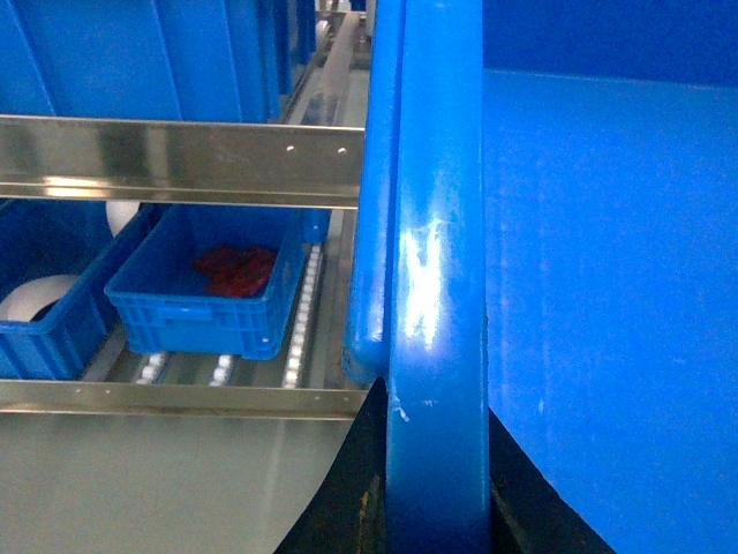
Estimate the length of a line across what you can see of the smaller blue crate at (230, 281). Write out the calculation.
Real size ≈ 40.5 cm
Edges: (115, 275), (297, 285)
Size in pixels = √((297 − 115)² + (285 − 275)²) = 182 px
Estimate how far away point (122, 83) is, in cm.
49.3
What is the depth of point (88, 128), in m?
0.509
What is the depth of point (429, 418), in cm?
6.8
